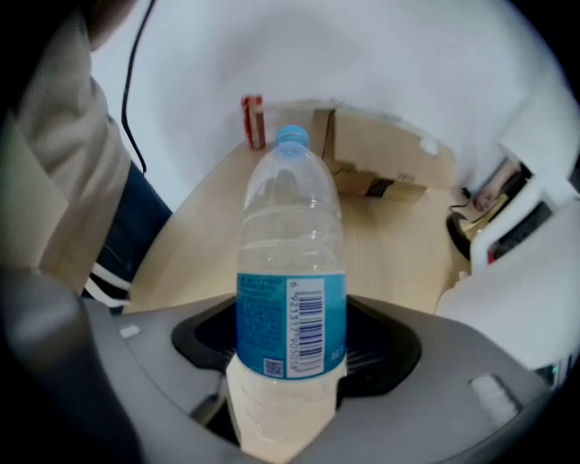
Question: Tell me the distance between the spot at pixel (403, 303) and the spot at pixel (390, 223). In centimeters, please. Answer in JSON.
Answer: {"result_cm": 15.2}

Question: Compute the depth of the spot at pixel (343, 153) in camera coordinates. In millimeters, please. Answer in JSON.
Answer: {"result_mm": 177}

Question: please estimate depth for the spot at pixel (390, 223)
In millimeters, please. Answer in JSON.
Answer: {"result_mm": 239}

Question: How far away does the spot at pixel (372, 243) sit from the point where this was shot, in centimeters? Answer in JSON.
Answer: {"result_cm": 21.2}

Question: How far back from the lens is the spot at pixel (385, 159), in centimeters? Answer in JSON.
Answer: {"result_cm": 17.5}

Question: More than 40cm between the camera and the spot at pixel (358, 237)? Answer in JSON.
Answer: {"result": false}

